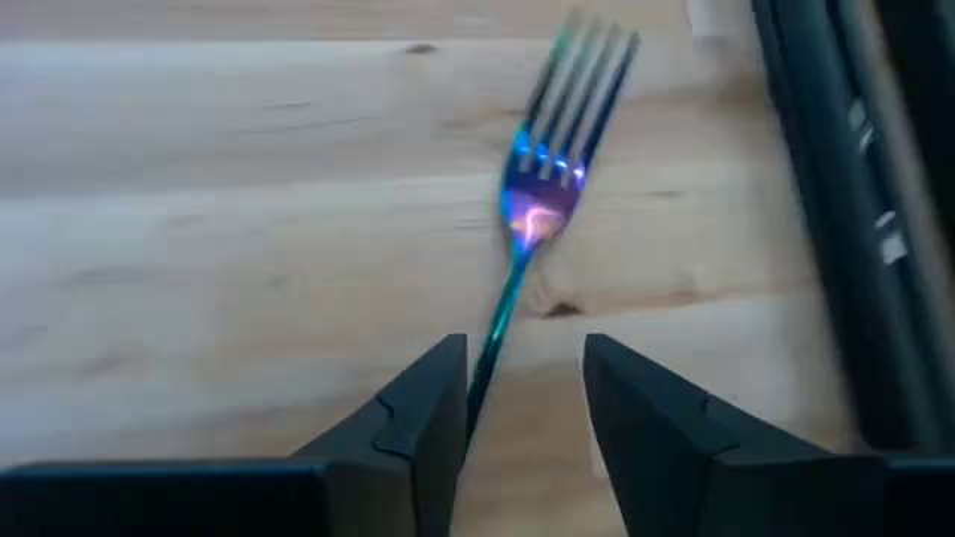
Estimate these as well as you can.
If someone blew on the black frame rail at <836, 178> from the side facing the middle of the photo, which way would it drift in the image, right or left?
Right
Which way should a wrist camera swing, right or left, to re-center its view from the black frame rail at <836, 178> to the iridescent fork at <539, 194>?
Left
